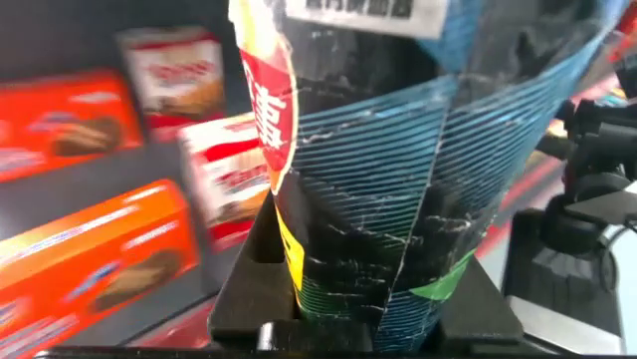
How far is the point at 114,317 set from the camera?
293mm

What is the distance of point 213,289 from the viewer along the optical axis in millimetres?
330

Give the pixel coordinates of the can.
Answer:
(399,199)

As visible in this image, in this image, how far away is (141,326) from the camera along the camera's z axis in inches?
11.54
